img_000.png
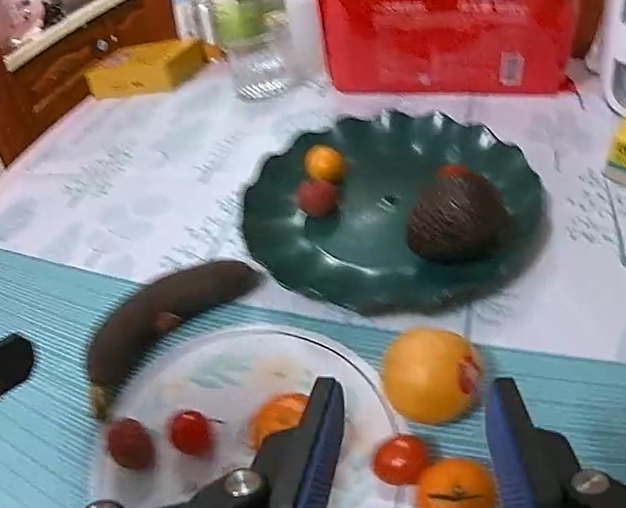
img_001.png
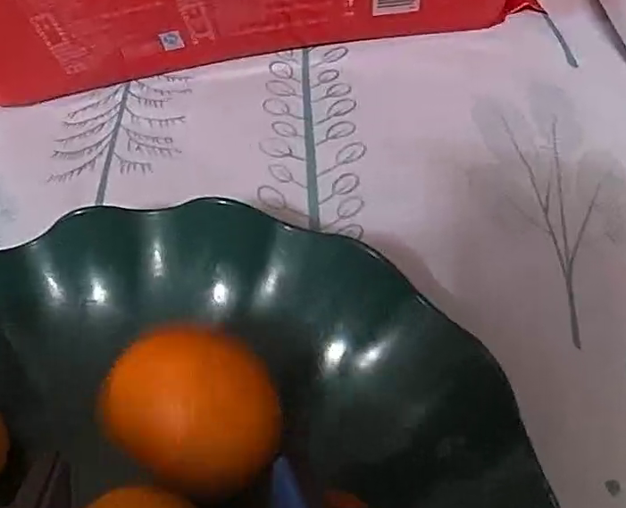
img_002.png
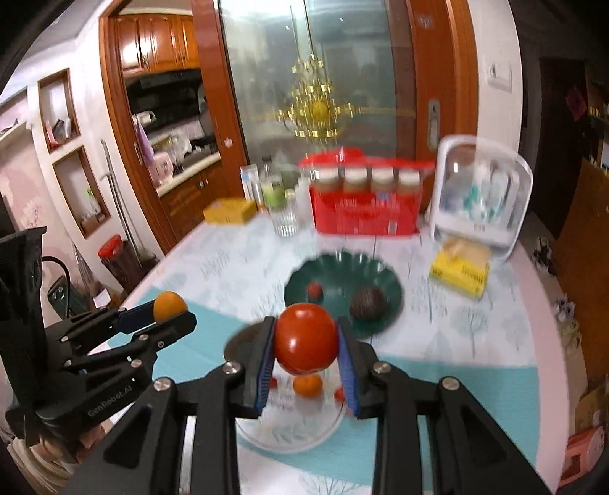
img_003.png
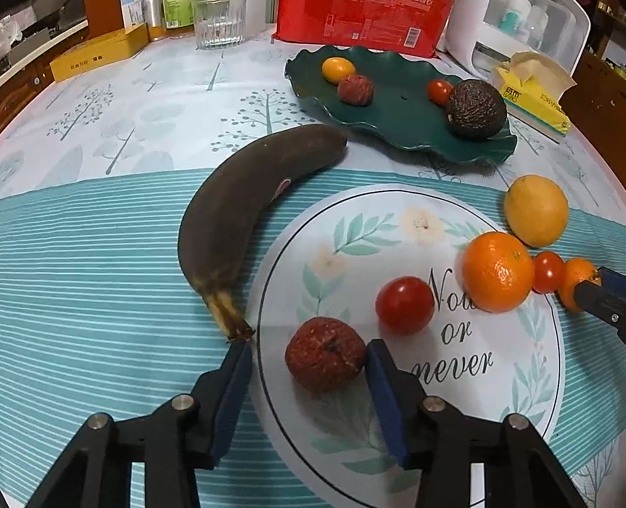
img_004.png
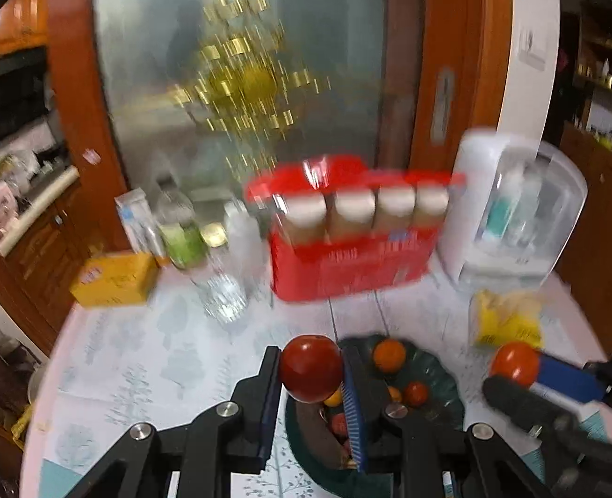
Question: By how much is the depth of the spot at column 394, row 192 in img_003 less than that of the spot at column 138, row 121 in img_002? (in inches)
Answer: 32.6

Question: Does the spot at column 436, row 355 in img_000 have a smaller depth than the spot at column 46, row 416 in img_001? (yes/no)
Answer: no

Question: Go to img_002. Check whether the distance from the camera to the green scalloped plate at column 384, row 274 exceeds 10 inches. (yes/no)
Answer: yes

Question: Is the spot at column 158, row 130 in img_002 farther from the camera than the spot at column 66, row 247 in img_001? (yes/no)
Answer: yes

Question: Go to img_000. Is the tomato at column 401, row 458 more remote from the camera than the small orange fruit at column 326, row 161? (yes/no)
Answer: no

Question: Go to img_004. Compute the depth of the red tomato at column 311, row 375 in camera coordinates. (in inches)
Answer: 4.0

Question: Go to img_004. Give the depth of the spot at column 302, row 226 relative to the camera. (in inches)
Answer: 14.2

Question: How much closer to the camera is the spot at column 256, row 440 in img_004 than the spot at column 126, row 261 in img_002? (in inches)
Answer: 45.3

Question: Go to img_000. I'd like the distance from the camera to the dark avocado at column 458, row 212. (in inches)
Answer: 11.8

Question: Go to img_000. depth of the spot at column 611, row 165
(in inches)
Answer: 14.4

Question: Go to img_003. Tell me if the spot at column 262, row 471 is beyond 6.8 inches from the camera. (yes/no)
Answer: no

